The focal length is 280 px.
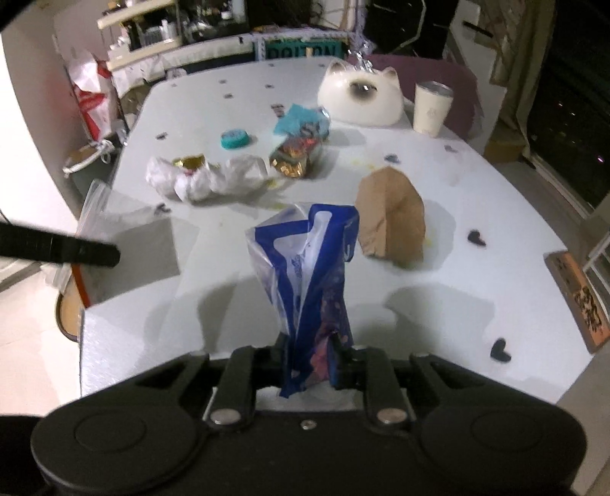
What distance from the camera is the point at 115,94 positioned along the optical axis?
83.8 cm

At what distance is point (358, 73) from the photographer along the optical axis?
1.449ft

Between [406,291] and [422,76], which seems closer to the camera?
[406,291]

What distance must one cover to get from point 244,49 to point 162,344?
3.714 ft

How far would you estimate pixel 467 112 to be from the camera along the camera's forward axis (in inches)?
46.61

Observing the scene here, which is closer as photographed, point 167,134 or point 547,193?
point 167,134

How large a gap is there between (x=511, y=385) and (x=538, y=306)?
0.119m

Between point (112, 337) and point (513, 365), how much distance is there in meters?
0.426

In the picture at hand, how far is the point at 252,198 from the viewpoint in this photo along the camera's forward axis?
1.200ft

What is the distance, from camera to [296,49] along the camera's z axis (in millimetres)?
900

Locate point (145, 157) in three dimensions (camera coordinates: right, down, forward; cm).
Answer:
(-31.3, -20.3, 44.3)

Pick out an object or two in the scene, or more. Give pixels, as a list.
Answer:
- red-white bag (90, 99)

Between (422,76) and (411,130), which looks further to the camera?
(422,76)

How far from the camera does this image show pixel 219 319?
262 mm

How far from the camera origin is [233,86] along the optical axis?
66.1 centimetres

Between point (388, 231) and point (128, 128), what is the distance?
4.035 ft

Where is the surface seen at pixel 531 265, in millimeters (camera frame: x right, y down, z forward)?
(306, 1, 310)

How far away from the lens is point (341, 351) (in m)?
0.105
